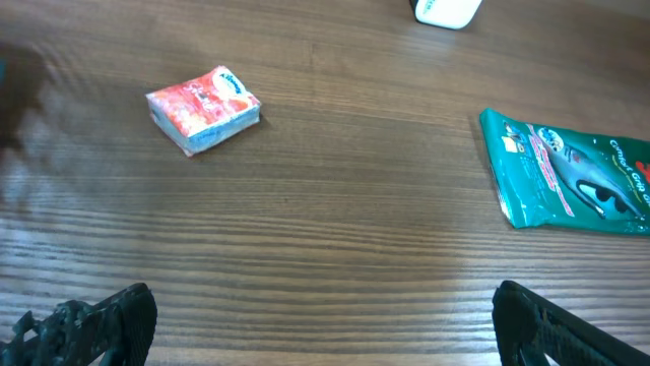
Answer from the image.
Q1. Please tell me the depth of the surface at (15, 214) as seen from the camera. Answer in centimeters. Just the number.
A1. 20.8

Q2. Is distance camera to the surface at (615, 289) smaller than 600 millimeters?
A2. Yes.

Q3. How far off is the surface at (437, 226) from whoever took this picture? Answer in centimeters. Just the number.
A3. 28.7

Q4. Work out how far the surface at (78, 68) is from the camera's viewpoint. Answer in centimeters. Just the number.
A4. 27.6

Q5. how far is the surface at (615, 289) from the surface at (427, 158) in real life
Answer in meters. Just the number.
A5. 0.210

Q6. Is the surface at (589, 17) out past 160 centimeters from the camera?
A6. No.

